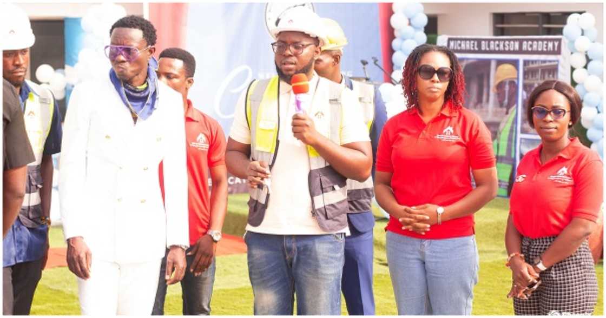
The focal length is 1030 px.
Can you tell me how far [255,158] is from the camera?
15.6 feet

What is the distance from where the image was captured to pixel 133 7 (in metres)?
13.7

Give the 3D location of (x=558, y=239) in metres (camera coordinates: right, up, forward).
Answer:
(1.14, -0.36, 4.63)

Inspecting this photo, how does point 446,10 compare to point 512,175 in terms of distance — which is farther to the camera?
point 446,10

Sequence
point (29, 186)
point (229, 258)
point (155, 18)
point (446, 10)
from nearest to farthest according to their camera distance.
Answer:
point (29, 186)
point (229, 258)
point (155, 18)
point (446, 10)

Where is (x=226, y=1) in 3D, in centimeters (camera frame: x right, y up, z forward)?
(-95, 196, 1293)

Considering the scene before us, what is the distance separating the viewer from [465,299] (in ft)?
15.6

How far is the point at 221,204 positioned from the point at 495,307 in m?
3.15

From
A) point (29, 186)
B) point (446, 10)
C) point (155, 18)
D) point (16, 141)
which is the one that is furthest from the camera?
point (446, 10)

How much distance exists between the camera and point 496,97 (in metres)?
13.1

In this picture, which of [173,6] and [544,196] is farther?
[173,6]

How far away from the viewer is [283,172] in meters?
4.65

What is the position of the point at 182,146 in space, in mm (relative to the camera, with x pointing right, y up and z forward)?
(-546, 55, 4688)

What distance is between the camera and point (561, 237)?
4621 millimetres

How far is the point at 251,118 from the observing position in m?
4.80

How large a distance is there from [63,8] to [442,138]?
9.32 meters

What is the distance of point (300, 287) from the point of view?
4.70 metres

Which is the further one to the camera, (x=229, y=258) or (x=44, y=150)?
(x=229, y=258)

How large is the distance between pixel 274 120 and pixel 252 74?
860 cm

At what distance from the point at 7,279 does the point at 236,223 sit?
671cm

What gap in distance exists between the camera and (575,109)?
15.7 ft

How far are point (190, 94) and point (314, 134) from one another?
8.27 m

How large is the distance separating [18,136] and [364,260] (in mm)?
2305
